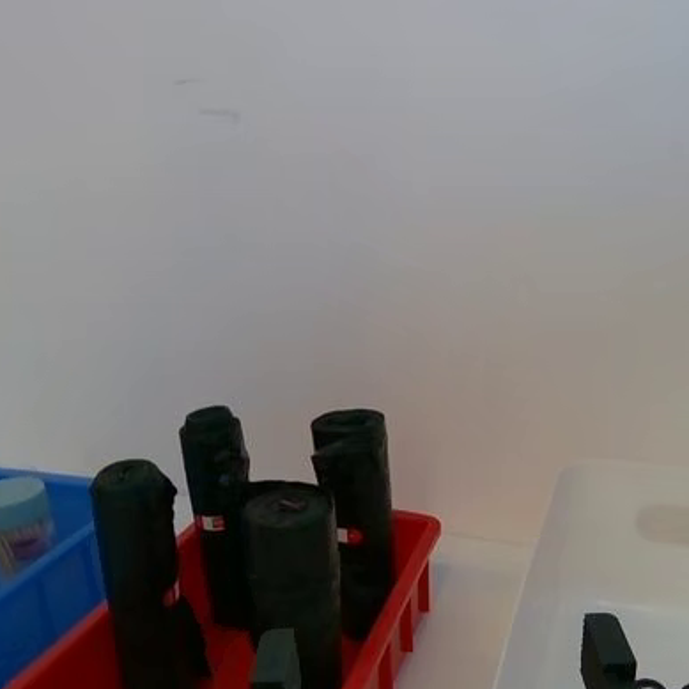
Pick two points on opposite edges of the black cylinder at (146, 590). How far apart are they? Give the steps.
Actual size ≈ 3.8 cm
Edges: (106, 597), (177, 585)
Size in pixels = √((177 − 106)² + (597 − 585)²) = 72 px
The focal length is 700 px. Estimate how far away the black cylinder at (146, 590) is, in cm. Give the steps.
Depth = focal length × actual size ÷ size in pixels = 700 × 3.8 ÷ 72 = 36.9 cm
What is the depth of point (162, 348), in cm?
63.9
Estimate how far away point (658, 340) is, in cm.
51.4
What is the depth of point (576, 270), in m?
0.511
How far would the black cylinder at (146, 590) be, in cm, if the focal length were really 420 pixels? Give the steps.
Depth = focal length × actual size ÷ size in pixels = 420 × 3.8 ÷ 72 = 22.2 cm
